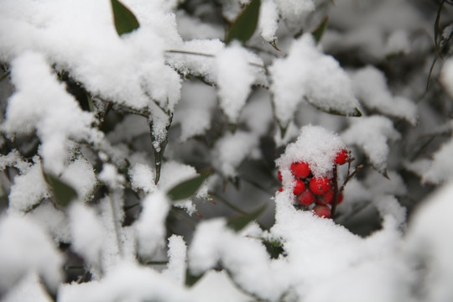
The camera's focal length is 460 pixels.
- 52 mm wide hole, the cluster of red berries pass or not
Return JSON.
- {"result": true}
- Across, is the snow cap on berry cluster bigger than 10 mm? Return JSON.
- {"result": true}
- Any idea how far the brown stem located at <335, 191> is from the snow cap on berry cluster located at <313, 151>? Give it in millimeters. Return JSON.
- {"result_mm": 18}
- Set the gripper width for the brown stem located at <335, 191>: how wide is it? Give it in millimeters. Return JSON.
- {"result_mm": 2}
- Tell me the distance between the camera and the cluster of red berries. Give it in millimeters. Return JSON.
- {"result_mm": 180}
